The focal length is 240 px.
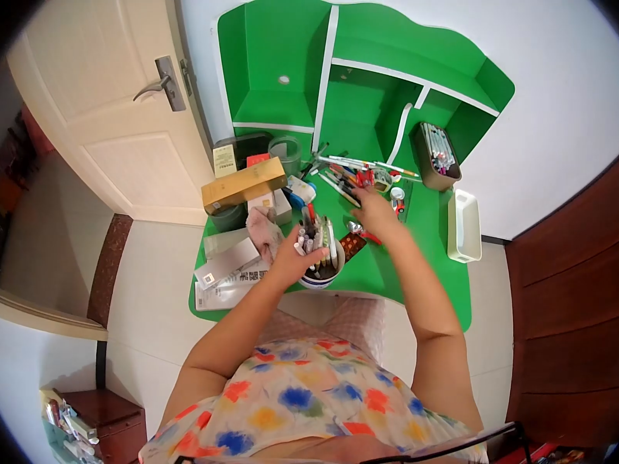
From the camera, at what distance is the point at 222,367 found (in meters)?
0.344

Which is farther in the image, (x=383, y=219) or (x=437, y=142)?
(x=437, y=142)

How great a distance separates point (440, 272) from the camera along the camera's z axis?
0.529 meters

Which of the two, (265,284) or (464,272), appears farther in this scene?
(464,272)

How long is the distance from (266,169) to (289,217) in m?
0.134

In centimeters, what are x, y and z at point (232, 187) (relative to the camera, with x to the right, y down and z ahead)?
(-15.2, -8.9, 44.8)

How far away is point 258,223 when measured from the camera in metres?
0.461

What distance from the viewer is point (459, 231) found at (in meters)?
0.597

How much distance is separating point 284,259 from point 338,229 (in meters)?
0.204

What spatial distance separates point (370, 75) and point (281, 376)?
2.932ft

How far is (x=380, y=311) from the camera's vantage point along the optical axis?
66.6 cm

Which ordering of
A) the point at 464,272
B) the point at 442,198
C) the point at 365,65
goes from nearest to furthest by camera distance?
the point at 365,65 < the point at 464,272 < the point at 442,198

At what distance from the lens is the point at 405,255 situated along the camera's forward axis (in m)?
0.375

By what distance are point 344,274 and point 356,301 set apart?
0.674 ft

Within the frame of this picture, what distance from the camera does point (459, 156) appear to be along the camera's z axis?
0.601 meters

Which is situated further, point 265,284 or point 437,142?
point 437,142

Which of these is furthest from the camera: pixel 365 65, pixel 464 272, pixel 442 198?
pixel 442 198

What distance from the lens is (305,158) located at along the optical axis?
669 millimetres

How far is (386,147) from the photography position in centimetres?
66.8

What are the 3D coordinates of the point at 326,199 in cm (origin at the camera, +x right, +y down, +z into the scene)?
(4.4, -8.5, 61.0)

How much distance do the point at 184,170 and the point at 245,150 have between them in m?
0.272

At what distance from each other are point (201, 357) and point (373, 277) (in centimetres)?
40.4

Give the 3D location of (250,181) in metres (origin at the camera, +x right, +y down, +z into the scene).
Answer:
(-0.116, -0.099, 0.448)
